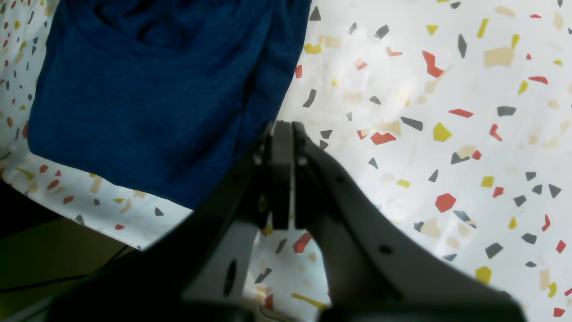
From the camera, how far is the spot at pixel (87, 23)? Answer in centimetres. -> The depth of the spot at pixel (87, 23) is 21 centimetres.
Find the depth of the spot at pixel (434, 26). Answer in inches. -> From where the picture was taken, the spot at pixel (434, 26) is about 7 inches away.
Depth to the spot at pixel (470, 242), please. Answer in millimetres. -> From the lens, the spot at pixel (470, 242) is about 176 millimetres away.
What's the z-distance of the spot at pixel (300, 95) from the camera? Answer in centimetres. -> In this image, the depth of the spot at pixel (300, 95) is roughly 19 centimetres.
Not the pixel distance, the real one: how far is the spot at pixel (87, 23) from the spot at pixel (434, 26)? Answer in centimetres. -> In the real scene, the spot at pixel (87, 23) and the spot at pixel (434, 26) are separated by 28 centimetres, point to point.
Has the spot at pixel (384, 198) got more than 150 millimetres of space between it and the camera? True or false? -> True
